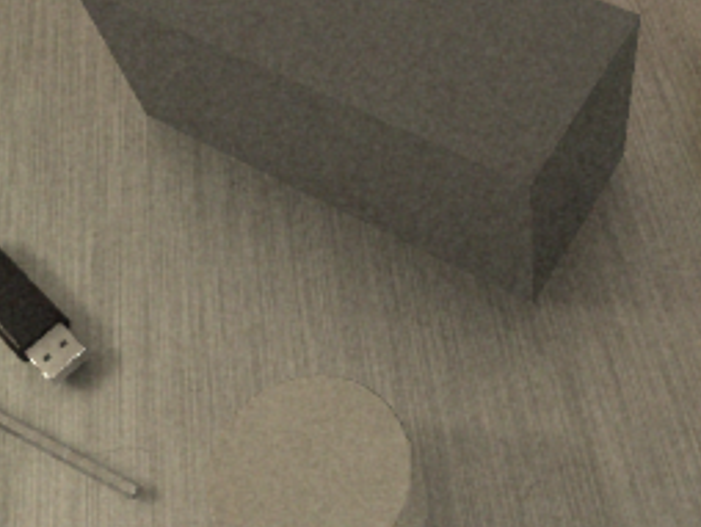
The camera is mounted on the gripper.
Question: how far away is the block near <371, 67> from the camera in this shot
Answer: About 22.8 centimeters.

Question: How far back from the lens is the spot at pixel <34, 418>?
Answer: About 26.4 centimeters.

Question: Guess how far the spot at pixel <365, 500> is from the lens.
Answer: About 20.7 centimeters.

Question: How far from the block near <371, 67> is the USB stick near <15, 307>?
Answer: About 12.0 centimeters.

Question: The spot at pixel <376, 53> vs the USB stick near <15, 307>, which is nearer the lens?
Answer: The spot at pixel <376, 53>.

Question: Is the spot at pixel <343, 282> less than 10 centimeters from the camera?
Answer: Nope.

